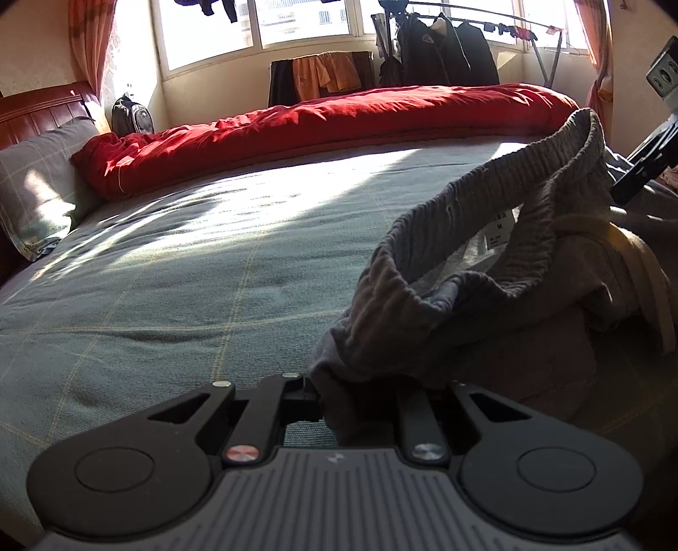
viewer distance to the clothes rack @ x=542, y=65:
66.5 inches
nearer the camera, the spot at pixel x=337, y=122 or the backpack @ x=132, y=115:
The spot at pixel x=337, y=122
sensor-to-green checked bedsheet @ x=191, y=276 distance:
12.9 inches
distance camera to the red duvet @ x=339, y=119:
29.2 inches
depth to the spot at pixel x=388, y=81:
67.9 inches
